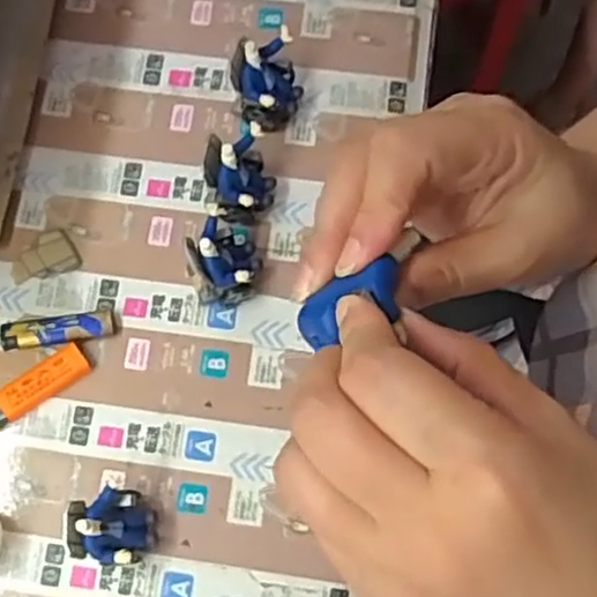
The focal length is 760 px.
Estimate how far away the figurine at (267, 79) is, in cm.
55.8
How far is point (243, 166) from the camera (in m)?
0.515
